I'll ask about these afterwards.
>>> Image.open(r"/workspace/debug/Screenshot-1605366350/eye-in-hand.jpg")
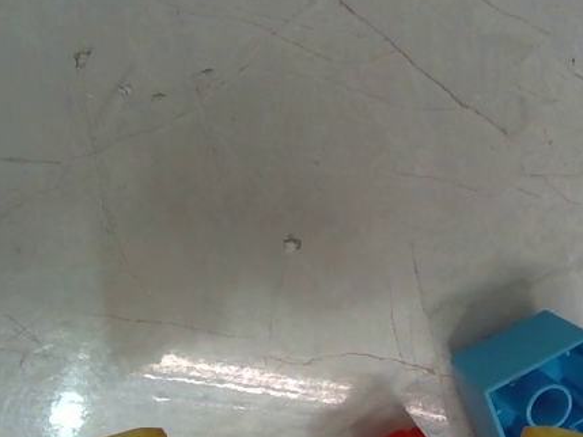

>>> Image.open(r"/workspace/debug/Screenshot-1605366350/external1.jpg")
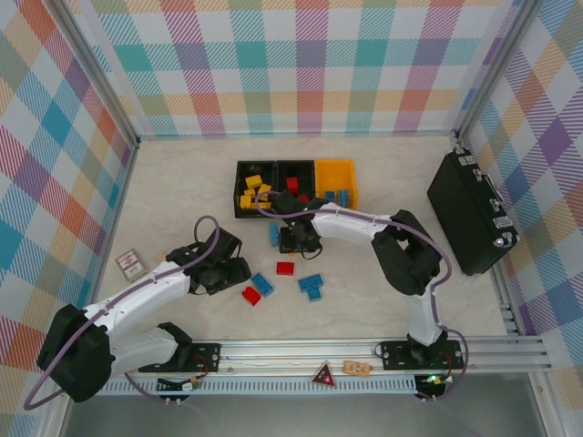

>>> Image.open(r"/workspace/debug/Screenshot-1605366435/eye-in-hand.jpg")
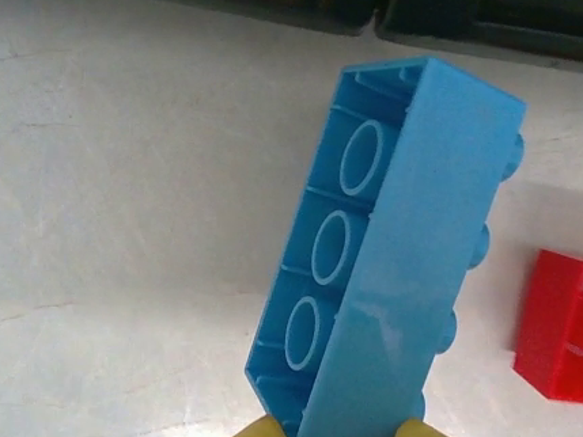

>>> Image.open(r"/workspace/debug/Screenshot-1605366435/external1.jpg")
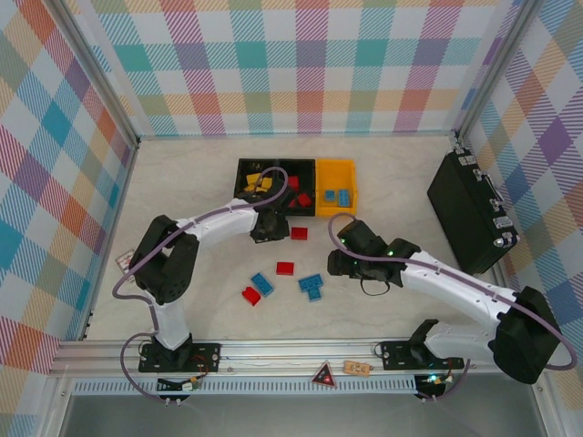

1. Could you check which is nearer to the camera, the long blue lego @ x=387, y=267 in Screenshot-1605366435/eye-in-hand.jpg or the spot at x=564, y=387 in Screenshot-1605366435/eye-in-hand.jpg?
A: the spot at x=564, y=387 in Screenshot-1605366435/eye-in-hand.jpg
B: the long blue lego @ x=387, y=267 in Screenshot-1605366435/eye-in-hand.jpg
B
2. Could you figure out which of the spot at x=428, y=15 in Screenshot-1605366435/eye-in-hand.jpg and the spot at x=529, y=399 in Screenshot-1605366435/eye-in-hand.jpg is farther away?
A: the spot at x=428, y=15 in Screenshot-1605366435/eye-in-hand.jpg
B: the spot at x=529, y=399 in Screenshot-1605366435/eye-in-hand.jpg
B
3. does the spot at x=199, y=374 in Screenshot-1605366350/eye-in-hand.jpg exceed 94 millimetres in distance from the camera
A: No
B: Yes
B
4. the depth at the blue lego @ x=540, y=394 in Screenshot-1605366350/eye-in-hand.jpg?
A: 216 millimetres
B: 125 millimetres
B
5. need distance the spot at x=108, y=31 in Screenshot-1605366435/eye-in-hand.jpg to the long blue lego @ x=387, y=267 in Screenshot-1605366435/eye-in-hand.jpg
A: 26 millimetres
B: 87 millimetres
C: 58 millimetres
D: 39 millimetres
B
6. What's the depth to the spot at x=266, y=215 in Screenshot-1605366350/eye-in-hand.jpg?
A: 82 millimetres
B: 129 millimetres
B
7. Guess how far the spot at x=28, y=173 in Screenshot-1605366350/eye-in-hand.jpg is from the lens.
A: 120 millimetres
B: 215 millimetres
A
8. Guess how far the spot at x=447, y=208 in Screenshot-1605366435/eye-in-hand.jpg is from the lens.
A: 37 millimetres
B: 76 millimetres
B
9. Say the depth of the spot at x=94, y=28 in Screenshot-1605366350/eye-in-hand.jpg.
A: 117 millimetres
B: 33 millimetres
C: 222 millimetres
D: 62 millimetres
A
